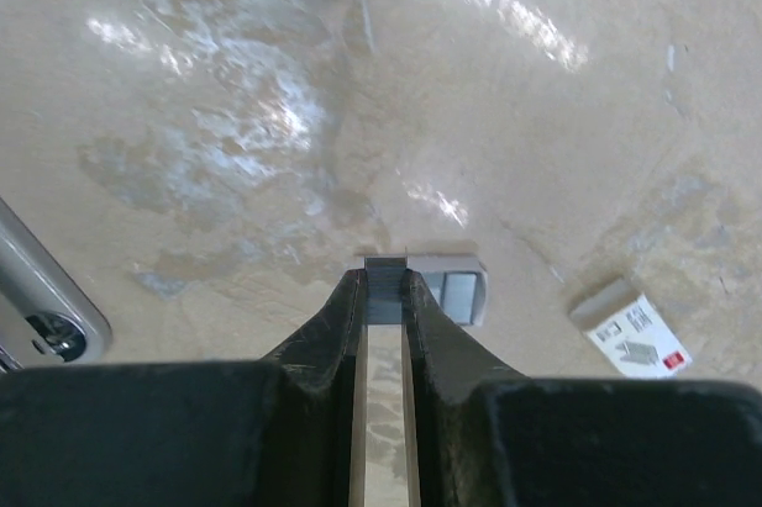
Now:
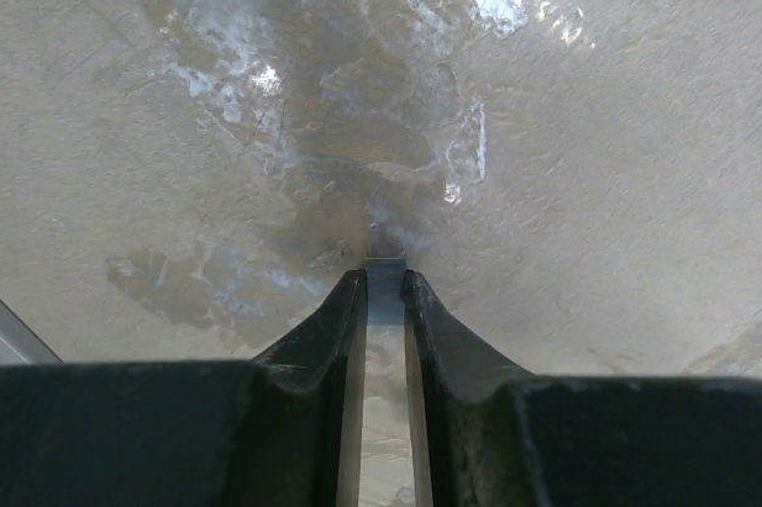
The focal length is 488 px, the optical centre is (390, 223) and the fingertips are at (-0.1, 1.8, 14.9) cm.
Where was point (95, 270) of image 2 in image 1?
[68, 159]
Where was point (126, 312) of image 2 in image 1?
[97, 200]
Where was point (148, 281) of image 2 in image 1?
[112, 168]
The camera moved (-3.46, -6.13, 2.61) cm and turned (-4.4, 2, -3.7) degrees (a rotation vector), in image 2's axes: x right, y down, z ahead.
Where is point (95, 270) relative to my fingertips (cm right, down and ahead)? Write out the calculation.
Match in image 1: (68, 159)
Lens distortion: small
With the camera's turn undone = (68, 159) rotated by (4.4, -2, 3.7) degrees = (44, 96)
Shift in y = 96 - 270 = -174 px
Pixels from centre = 96 - 223 = -127 px
Depth = (focal length * move down - pixels from centre * move ahead) / shift = (488 * (-6.13) - (-127) * 2.61) / (-174) = (-2991.44 - (-331.47)) / (-174) = -2659.97 / (-174) = 15.3 cm
Right of the camera: about -9.4 cm
Down from the camera: about 1.5 cm
From the fingertips = (right, down, depth) - fingertips = (-9.4, 1.5, 15.3) - (-0.1, 1.8, 14.9) = (-9.3, -0.3, 0.4) cm
If I closed now, would that point be between the fingertips? no
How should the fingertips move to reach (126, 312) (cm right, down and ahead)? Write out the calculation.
Match in image 1: (97, 200)
Lens distortion: small
With the camera's turn undone = (97, 200) rotated by (4.4, -2, 3.7) degrees = (74, 141)
Shift in y = 141 - 312 = -171 px
Pixels from centre = 141 - 223 = -82 px
Depth = (focal length * move down - pixels from centre * move ahead) / shift = (488 * (-6.13) - (-82) * 2.61) / (-171) = (-2991.44 - (-214.02)) / (-171) = -2777.42 / (-171) = 16.2 cm
Right of the camera = (x - centre x) * depth / focal length = (126 - 390) * 16.2 / 488 = -8.8 cm
Down from the camera = (y - centre y) * depth / focal length = (312 - 223) * 16.2 / 488 = 3.0 cm
From the fingertips = (right, down, depth) - fingertips = (-8.8, 3.0, 16.2) - (-0.1, 1.8, 14.9) = (-8.7, 1.2, 1.3) cm
If I closed now, would that point be between the fingertips? no
